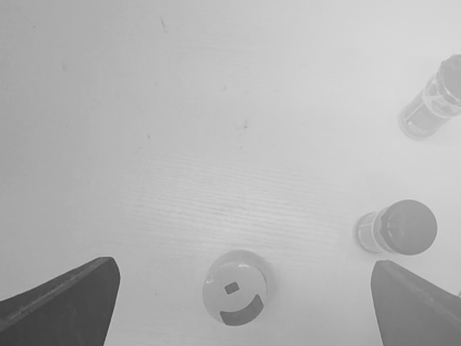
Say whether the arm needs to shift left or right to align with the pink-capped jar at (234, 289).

left

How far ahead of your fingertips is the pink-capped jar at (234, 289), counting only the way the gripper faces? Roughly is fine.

7 centimetres

